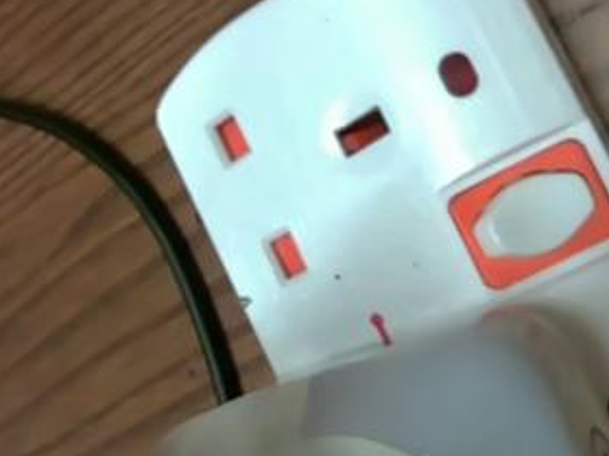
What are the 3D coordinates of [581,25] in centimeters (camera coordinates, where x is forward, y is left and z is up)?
(11.6, -4.7, 3.4)

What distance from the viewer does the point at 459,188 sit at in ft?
0.339

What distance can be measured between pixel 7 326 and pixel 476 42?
5.87 inches

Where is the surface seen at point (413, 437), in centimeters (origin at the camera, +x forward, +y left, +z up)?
(7.5, -1.2, -2.3)

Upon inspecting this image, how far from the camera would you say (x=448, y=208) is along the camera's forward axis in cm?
10.4

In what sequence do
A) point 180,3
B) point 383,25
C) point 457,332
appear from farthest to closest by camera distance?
point 180,3
point 383,25
point 457,332

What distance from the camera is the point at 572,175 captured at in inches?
3.90

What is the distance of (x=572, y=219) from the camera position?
99mm

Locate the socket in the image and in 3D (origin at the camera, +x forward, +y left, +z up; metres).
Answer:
(400, 125), at (0.107, -0.015, 0.015)

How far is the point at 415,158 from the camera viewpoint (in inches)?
4.17

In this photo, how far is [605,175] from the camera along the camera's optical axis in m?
0.099

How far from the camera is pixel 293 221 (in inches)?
4.63

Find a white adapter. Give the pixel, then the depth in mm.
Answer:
(332, 454), 80 mm

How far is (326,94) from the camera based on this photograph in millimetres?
113

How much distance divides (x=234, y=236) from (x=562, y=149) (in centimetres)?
5.6

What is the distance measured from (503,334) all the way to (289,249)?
0.153 feet

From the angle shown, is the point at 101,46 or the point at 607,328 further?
the point at 101,46

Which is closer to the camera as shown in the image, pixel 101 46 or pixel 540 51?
pixel 540 51
